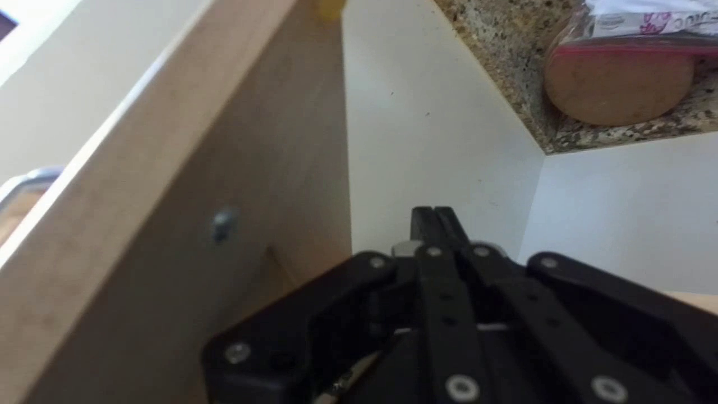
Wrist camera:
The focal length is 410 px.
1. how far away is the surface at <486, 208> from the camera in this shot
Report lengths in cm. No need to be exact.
62
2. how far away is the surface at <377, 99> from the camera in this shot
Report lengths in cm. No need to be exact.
50
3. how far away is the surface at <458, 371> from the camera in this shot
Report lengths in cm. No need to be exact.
7
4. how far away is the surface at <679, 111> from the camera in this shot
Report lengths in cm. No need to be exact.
59
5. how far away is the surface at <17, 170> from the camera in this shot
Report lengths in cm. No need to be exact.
28
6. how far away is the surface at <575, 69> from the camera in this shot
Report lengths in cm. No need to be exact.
59
